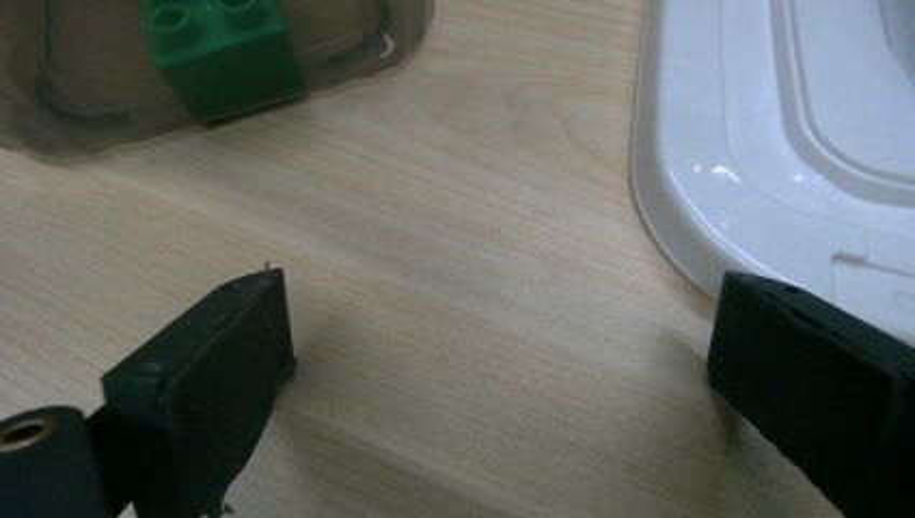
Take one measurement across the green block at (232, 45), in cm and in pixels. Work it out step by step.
Physical size: about 3.1 cm
Endpoints: (155, 65), (285, 33)
Size in the image = sqrt((285 - 155)^2 + (65 - 33)^2) = 134 px
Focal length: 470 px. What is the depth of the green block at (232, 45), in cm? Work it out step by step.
Depth = focal length * physical size / size in the image = 470 * 3.1 / 134 = 10.9 cm
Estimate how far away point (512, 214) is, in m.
0.12
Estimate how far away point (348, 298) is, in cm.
10.6
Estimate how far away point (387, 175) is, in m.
0.12
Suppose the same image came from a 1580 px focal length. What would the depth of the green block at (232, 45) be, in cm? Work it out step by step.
Depth = focal length * physical size / size in the image = 1580 * 3.1 / 134 = 36.6 cm
